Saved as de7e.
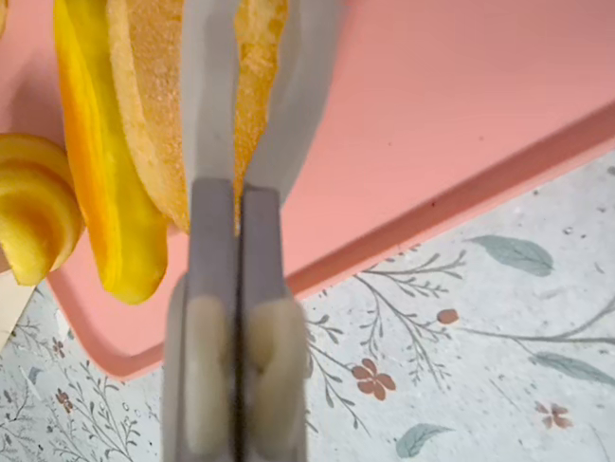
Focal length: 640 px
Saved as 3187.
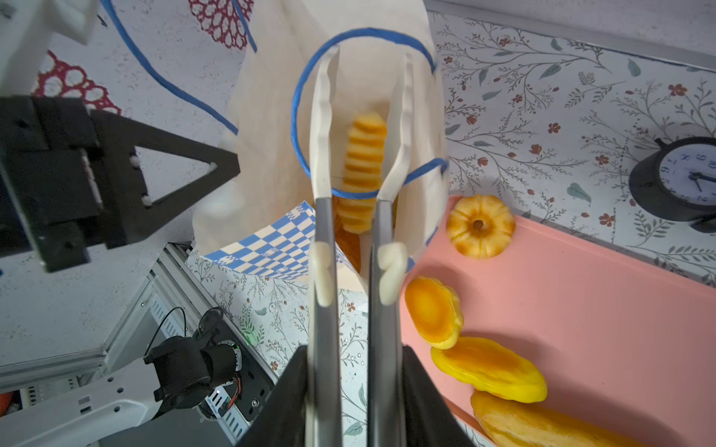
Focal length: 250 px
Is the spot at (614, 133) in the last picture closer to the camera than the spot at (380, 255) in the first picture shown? no
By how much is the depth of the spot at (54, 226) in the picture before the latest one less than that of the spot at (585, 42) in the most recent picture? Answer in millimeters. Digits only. 110
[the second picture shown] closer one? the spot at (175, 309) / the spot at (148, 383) spot at (148, 383)
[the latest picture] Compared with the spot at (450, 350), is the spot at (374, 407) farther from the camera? no
